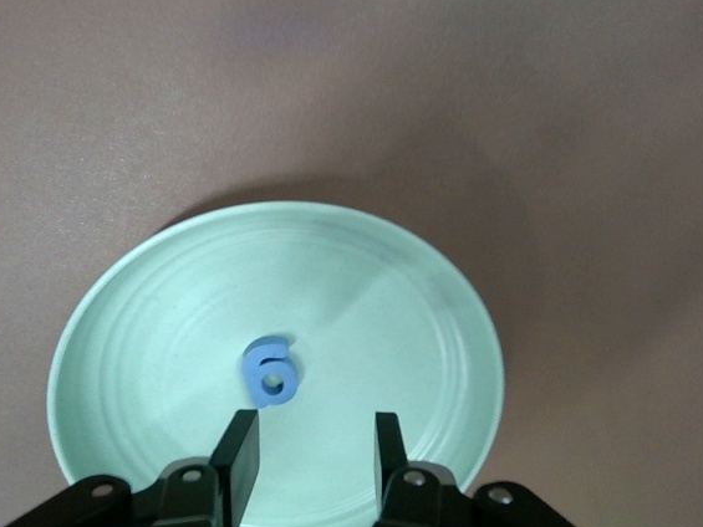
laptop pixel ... Not in the image
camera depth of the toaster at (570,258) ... No toaster in this image
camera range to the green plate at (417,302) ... 22.4 cm
